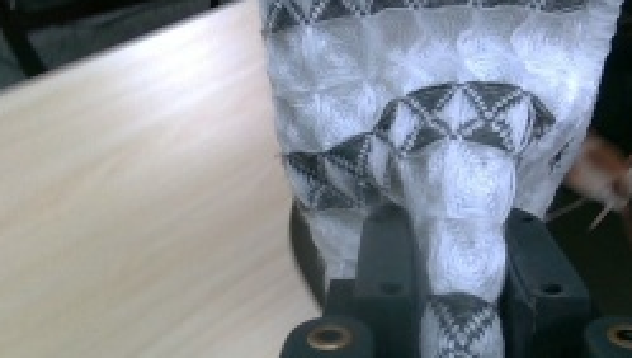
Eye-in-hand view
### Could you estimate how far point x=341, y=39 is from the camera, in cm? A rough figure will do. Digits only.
9

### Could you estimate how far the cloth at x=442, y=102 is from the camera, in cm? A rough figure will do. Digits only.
8

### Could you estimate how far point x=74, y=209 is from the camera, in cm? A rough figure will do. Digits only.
36

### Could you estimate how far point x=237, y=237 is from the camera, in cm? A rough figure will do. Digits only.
35

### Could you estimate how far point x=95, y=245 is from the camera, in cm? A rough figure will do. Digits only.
34

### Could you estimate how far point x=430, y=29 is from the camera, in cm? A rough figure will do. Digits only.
9

